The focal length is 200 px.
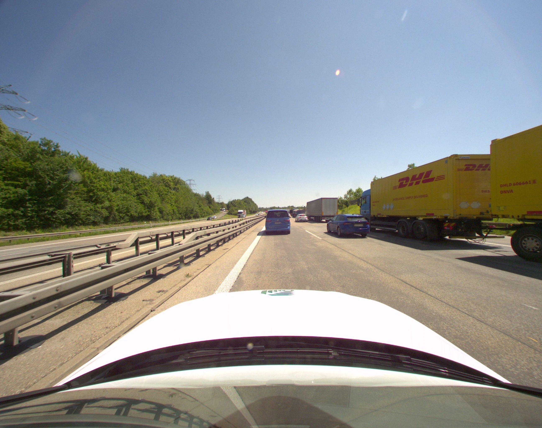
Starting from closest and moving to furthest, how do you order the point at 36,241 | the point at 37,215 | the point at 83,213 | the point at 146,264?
the point at 146,264 < the point at 36,241 < the point at 37,215 < the point at 83,213

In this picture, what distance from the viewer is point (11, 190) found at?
21.6 m

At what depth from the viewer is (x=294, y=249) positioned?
8.79 metres

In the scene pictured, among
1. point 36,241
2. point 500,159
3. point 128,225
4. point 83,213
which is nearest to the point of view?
point 500,159

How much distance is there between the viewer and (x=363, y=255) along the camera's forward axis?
710 cm

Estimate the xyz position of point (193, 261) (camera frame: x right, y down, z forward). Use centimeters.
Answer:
(-267, 159, 667)

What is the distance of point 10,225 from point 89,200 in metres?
11.0

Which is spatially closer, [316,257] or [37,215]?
[316,257]

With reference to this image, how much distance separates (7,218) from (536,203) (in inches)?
1514

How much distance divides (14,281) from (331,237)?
41.7 feet

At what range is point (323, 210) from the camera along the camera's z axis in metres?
31.6

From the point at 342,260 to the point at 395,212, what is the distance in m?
8.71

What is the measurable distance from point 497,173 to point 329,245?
6388 mm

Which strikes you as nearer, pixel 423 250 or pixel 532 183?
pixel 532 183

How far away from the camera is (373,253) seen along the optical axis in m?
7.40

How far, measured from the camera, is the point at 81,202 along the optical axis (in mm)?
28555

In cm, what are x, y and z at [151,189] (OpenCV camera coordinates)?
(-3241, -600, 5337)

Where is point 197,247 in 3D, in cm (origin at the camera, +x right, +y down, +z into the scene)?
(-255, 114, 672)

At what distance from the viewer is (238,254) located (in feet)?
25.9

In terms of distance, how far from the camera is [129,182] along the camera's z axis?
44472 millimetres

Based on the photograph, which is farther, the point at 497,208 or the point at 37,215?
the point at 37,215

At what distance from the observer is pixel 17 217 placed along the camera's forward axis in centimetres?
2194

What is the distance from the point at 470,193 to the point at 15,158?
40.9m
